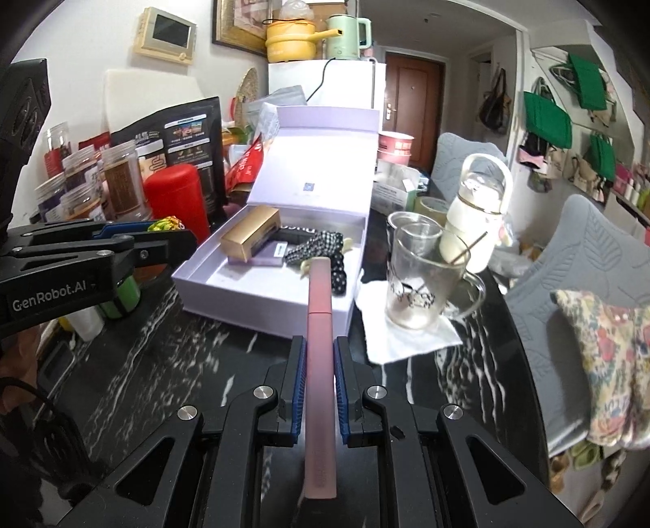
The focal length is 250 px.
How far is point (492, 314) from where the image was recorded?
306 millimetres

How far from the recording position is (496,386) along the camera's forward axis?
21.7 cm

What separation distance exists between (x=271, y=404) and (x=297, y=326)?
0.19 metres

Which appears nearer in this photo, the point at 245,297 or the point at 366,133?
the point at 245,297

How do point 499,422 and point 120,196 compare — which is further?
point 120,196

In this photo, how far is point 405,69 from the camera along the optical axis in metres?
2.59

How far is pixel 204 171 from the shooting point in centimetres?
43.1

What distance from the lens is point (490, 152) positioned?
1.814ft

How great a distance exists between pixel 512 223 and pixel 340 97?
5.659 feet

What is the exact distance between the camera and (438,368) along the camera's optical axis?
0.807ft

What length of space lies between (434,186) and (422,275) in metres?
0.70

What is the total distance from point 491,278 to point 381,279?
0.712ft

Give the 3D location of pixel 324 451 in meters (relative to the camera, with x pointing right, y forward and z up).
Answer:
(0.002, 0.087, -0.074)

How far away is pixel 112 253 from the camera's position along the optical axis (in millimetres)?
65

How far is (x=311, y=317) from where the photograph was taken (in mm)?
126

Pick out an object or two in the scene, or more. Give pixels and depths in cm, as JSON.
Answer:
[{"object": "matt pink tube", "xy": [320, 341], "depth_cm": 11.8}]

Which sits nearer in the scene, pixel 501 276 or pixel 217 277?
pixel 217 277

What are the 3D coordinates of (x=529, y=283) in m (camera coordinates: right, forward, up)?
(0.476, 0.421, -0.015)
